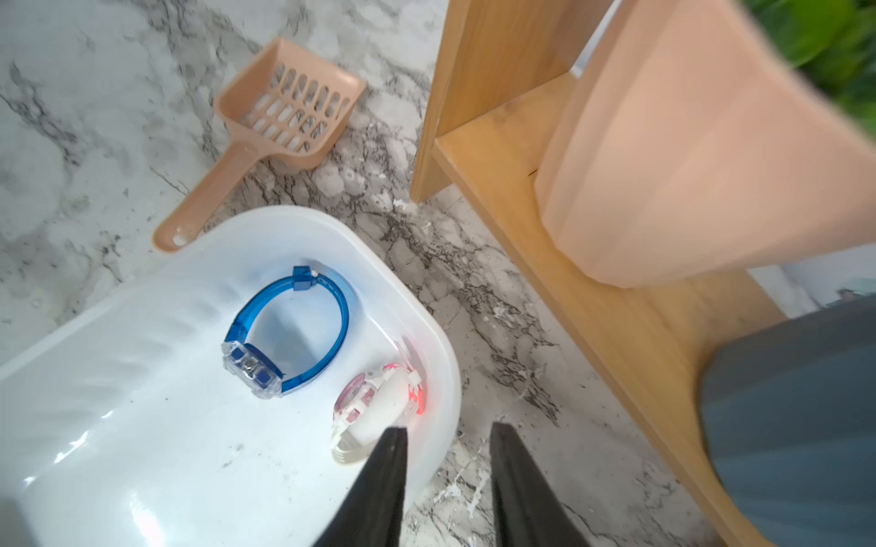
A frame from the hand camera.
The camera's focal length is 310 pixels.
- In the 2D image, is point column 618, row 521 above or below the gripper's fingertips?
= below
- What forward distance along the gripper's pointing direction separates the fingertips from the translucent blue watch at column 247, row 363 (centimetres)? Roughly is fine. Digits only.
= 7
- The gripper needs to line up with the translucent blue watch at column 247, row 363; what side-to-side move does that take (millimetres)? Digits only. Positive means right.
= -106
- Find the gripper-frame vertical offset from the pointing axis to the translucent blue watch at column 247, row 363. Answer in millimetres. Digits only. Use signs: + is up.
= -29
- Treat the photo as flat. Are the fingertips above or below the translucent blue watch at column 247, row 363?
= below
